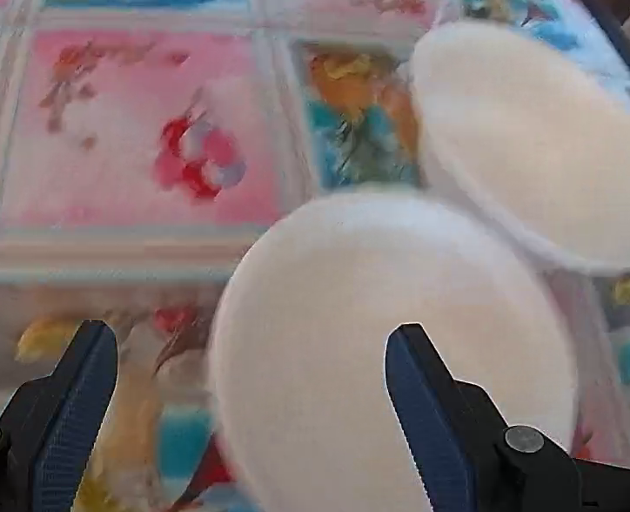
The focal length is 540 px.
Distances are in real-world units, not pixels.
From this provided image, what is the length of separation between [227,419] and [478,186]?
123 mm

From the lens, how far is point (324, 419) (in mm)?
186

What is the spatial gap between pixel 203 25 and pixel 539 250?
0.696 ft

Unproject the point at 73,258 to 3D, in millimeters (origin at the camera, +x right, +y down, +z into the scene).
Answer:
(-94, 2, 196)

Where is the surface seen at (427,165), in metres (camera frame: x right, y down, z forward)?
(0.051, -0.040, 0.235)

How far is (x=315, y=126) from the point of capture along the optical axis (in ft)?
0.860

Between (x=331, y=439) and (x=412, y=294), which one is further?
(x=412, y=294)

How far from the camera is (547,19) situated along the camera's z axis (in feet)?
1.302

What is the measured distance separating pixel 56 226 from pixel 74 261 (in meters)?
0.018

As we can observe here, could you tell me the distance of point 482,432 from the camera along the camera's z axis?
8.4cm

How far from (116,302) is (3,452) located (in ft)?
0.421

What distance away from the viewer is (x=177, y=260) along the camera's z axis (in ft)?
0.684

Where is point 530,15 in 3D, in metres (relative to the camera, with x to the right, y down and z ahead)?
(0.186, -0.194, 0.391)

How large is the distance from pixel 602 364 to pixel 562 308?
0.122ft

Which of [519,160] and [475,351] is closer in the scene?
[475,351]

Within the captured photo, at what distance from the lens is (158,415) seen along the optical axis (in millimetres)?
179

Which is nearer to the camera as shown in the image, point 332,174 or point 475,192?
point 475,192

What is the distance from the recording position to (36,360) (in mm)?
174

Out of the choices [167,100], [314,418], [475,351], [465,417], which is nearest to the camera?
[465,417]

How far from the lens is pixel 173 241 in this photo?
0.694ft

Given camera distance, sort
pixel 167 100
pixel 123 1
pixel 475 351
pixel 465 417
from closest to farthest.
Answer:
pixel 465 417 → pixel 475 351 → pixel 167 100 → pixel 123 1

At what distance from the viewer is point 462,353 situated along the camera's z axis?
21.1 cm

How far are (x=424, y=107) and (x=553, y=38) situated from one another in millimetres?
257
